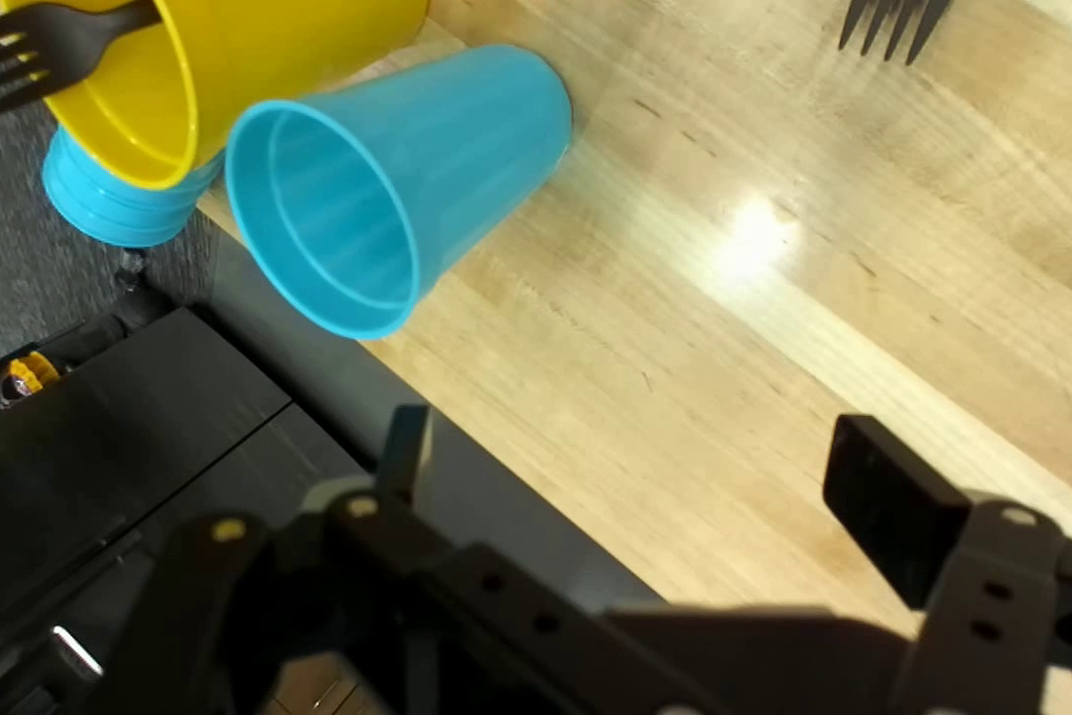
If crop_x is updated from the yellow cup seen at [235, 53]'s center x to the dark fork seen at [64, 36]'s center x, does the crop move toward the left or right? -> left
If the photo were mistakenly rotated 180 degrees and then flipped left-to-right, which side of centre would the dark fork seen at [64, 36] be on, right or left? -> left
